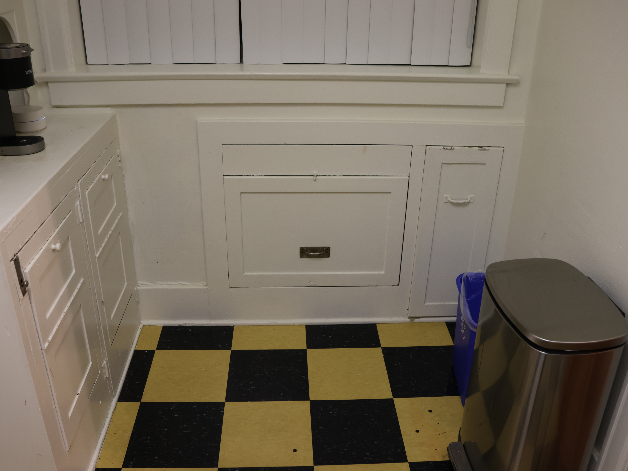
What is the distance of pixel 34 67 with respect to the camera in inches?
79.9

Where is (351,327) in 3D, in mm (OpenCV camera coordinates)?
(172, 422, 2444)

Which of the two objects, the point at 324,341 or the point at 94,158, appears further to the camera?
the point at 324,341

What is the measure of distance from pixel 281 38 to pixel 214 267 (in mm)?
1003

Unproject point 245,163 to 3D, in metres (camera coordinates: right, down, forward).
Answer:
(-0.28, -0.29, 2.15)

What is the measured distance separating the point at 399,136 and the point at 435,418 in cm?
109

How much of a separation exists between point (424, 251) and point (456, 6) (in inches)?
39.9

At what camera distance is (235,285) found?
2.38 meters

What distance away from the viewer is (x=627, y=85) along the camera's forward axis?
1.48 meters

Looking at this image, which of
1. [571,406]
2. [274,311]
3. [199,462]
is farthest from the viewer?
[274,311]

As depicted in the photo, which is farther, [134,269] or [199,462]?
[134,269]

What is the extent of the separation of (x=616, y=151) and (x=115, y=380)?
6.10ft

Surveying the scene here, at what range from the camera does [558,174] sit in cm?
187

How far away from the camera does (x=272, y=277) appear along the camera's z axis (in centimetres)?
237

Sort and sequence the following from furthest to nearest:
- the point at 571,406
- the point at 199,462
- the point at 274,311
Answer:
the point at 274,311
the point at 199,462
the point at 571,406

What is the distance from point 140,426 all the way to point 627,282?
162cm

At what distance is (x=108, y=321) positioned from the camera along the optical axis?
6.31ft

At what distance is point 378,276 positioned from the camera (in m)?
2.39

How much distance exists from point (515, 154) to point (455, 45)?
509 millimetres

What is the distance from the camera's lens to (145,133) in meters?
2.11

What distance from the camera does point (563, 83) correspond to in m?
1.84

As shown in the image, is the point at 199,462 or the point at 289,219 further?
the point at 289,219

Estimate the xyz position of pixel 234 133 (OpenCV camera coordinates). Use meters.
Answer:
(-0.31, -0.40, 2.10)
